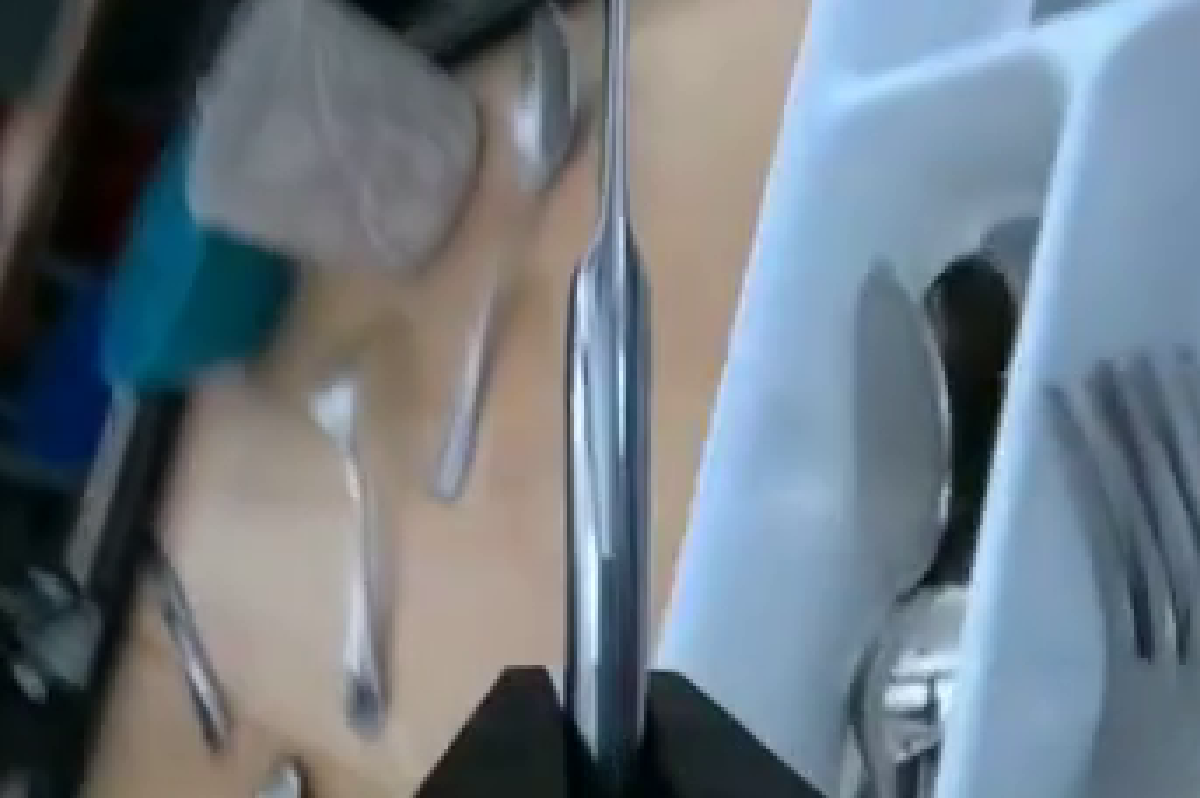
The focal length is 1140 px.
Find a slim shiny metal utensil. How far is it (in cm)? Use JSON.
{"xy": [540, 124], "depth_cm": 40.3}
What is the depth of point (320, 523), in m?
0.507
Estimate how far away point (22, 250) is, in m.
2.876
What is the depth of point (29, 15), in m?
2.771
